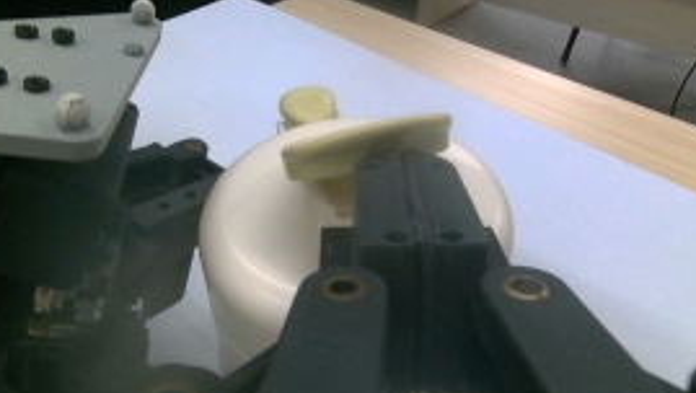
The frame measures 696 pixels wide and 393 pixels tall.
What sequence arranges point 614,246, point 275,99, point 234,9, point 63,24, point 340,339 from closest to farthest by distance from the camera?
point 340,339, point 63,24, point 614,246, point 275,99, point 234,9

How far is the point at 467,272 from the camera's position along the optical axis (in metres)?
0.08

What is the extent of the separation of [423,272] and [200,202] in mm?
112

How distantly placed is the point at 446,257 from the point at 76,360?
0.293ft

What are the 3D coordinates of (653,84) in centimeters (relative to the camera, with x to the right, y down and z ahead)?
(86.9, -32.1, 157.7)

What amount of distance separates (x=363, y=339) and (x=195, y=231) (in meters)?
0.13

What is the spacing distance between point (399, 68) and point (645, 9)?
112.5 cm

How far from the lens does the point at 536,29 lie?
74.16 inches

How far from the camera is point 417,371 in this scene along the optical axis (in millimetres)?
83

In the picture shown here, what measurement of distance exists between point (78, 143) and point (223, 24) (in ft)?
1.45

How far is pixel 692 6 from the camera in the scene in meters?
1.21

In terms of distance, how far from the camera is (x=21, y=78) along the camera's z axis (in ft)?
0.32

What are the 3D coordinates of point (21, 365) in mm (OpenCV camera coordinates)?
(-67, 35, 117)

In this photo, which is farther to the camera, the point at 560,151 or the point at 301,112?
the point at 560,151

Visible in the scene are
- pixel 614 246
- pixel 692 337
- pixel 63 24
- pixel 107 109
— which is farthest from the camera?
pixel 614 246

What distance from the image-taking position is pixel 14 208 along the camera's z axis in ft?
0.33

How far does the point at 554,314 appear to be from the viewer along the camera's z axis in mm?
65

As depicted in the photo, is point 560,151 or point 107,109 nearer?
point 107,109

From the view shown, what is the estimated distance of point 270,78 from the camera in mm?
418

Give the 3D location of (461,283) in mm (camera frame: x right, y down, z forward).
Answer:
(16, 12, 79)

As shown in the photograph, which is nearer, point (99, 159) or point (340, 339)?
point (340, 339)

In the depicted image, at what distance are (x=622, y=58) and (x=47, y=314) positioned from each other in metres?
1.88

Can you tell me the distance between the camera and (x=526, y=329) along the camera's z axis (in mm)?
63
